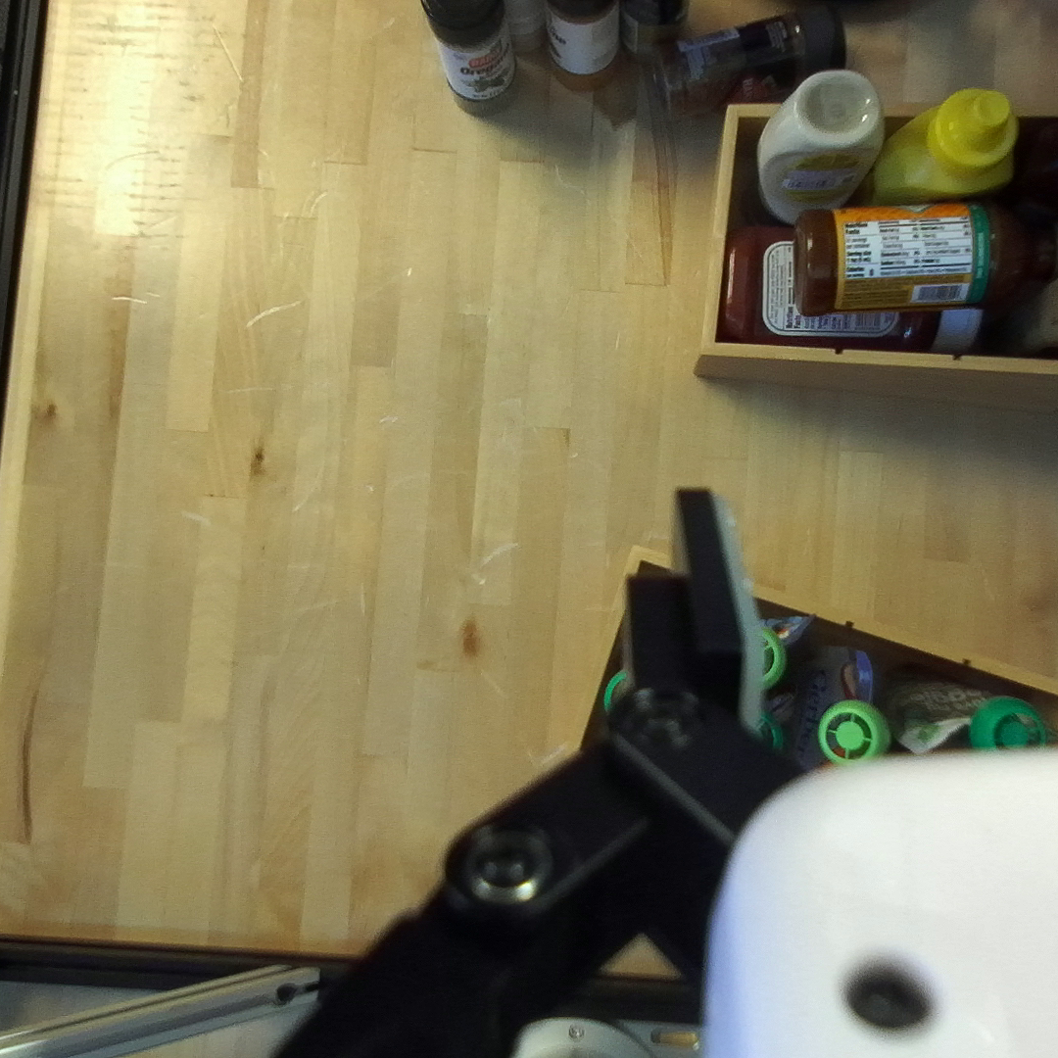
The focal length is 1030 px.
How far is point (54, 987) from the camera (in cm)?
60.8
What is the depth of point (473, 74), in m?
0.601
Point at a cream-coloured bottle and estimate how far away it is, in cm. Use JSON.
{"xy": [819, 145], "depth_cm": 50.3}
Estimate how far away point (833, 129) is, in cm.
50.8
